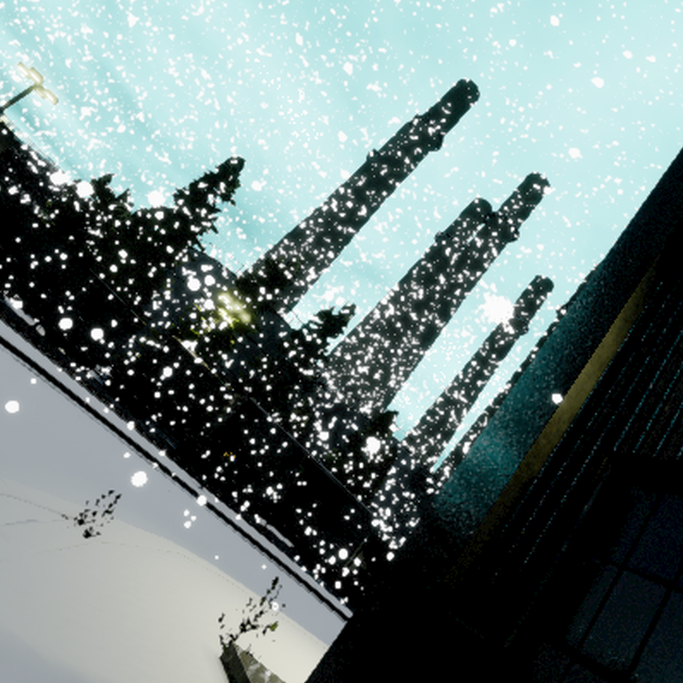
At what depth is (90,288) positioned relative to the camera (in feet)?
97.8

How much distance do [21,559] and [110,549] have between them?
2209mm

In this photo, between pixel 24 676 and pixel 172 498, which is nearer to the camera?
pixel 24 676

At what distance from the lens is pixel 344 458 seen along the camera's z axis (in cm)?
4793

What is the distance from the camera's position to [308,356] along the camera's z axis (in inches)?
1724

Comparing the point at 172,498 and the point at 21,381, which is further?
the point at 172,498

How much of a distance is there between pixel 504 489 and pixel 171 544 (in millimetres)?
6543

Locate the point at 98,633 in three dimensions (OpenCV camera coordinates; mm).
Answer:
(-1735, 2091, 4107)

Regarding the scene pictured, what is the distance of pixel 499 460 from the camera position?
452 centimetres

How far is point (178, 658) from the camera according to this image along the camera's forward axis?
16.2 feet

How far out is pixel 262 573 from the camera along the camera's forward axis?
18.1m

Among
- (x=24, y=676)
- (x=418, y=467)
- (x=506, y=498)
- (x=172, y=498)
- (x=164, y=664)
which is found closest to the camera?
(x=24, y=676)

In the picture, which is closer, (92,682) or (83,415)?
(92,682)

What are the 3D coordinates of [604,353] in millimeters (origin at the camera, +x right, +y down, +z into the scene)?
(2278, 99, 4692)

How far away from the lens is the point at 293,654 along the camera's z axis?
9.06 metres

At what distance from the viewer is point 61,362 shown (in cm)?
2611

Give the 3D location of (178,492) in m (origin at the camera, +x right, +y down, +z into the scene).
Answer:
(-5.80, 5.36, 20.08)

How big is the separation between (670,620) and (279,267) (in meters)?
38.9

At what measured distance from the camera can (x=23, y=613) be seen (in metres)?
3.52

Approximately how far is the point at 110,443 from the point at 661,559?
17141 mm

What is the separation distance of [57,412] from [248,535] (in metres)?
11.7

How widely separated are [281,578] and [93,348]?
17.2m

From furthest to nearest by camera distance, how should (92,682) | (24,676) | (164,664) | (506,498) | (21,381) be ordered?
(21,381), (164,664), (506,498), (92,682), (24,676)
